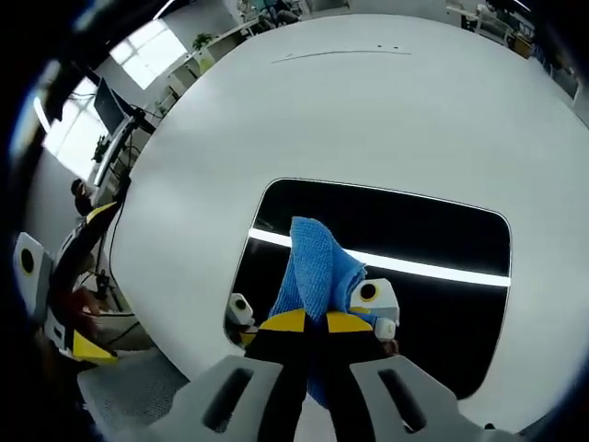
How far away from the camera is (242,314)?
0.481 ft

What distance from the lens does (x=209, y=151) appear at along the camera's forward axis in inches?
9.97

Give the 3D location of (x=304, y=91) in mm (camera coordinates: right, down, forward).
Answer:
(-3, -196, 238)

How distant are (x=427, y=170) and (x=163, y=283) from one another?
1.074 feet

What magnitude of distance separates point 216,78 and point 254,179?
51.7 centimetres

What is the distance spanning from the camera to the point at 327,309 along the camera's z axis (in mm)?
103

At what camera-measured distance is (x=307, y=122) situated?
20.7 cm

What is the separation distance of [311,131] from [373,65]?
190mm

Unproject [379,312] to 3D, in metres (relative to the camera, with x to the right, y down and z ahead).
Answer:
(0.049, 0.059, 0.113)

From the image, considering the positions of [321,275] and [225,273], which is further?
[225,273]

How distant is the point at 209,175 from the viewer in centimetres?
23.0

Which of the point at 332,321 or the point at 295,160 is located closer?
the point at 332,321

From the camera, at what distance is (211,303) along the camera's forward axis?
164 millimetres

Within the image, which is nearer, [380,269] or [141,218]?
[380,269]

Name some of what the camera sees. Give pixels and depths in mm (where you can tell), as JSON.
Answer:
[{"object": "blue cleaning cloth", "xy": [317, 258], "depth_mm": 114}, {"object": "dark rectangular mirror", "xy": [423, 230]}]

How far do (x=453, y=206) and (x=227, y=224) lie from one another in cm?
21.1

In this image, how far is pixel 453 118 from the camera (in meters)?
0.152

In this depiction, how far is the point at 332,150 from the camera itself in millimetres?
181
